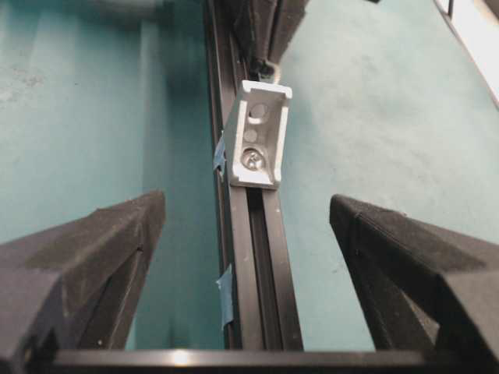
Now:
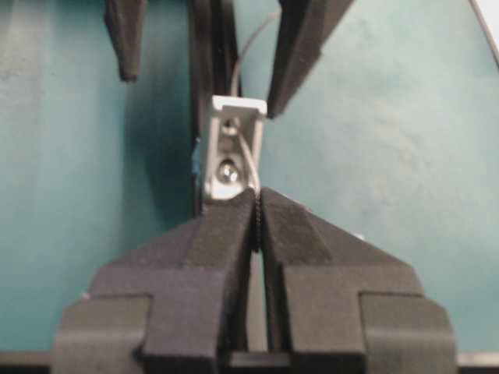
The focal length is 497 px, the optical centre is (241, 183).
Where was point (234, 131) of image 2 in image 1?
[259, 120]
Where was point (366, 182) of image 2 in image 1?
[379, 194]
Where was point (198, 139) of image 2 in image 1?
[222, 131]
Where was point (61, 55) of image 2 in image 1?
[85, 68]
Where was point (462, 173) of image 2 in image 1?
[471, 190]
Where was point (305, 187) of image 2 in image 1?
[321, 194]
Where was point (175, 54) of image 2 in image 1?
[192, 74]
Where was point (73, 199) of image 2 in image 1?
[95, 193]
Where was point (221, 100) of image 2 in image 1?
[249, 83]
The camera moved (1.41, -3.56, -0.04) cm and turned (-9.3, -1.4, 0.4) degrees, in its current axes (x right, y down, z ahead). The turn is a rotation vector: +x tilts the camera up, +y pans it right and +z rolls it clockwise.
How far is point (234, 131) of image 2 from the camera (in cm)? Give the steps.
In image 1: (259, 120)
Lens distortion: small
Corrected for the turn = (259, 120) rotated by (9.3, 1.4, -0.4) degrees = (271, 35)
Disparity in y = 35 - 131 = -96 px
Pixels from centre = 35 - 183 = -148 px
Depth = (focal length × move down - pixels from centre × move ahead) / disparity = (497 × (-3.56) - (-148) × (-0.04)) / (-96) = (-1769.32 - 5.92) / (-96) = -1775.24 / (-96) = 18.5 cm
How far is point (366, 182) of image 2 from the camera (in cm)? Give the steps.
In image 1: (379, 194)
Lens distortion: small
Corrected for the turn = (379, 194) rotated by (9.3, 1.4, -0.4) degrees = (393, 112)
Disparity in y = 112 - 182 = -70 px
Pixels from centre = 112 - 183 = -71 px
Depth = (focal length × move down - pixels from centre × move ahead) / disparity = (497 × (-3.56) - (-71) × (-0.04)) / (-70) = (-1769.32 - 2.84) / (-70) = -1772.16 / (-70) = 25.3 cm
